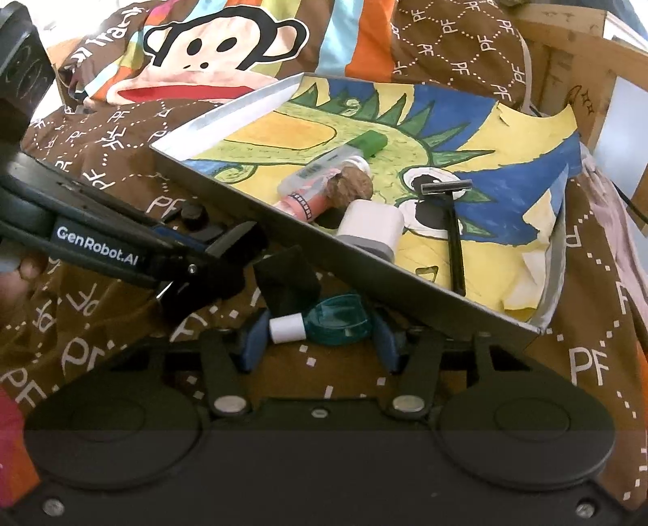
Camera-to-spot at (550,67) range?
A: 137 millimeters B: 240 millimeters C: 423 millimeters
C
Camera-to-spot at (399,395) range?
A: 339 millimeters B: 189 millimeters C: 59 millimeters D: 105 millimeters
C
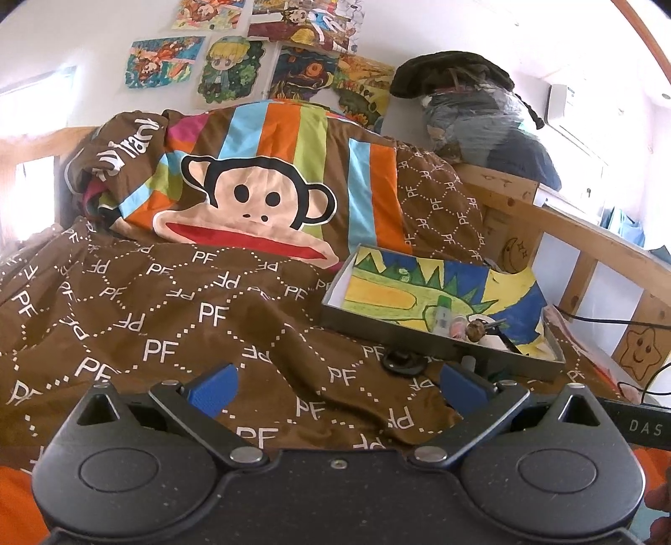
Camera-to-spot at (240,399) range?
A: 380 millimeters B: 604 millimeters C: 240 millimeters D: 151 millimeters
C
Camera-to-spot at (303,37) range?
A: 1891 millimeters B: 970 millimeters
B
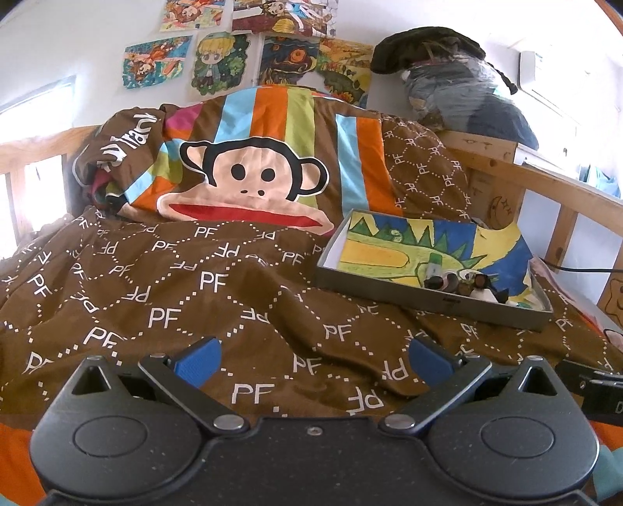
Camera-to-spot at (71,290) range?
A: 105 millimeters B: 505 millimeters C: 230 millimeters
C
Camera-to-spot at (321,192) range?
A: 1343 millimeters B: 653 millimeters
B
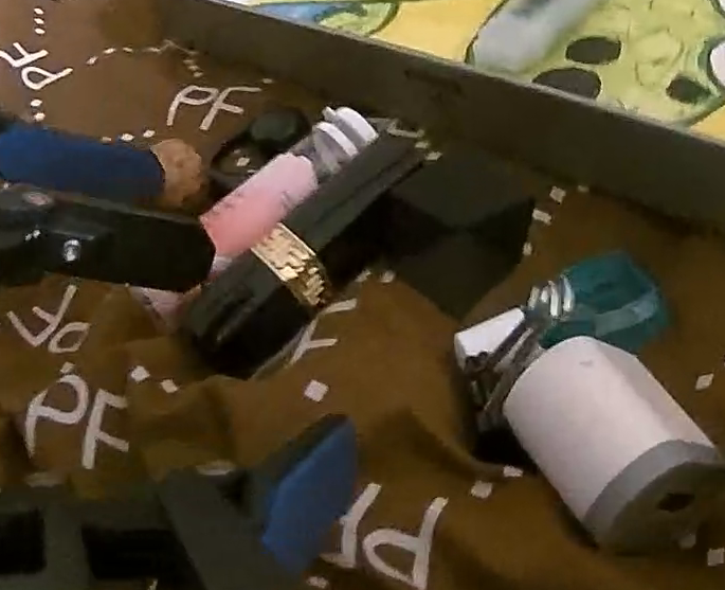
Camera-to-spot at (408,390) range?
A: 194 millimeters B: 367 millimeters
A
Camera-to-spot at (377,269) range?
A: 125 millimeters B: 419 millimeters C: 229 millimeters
C
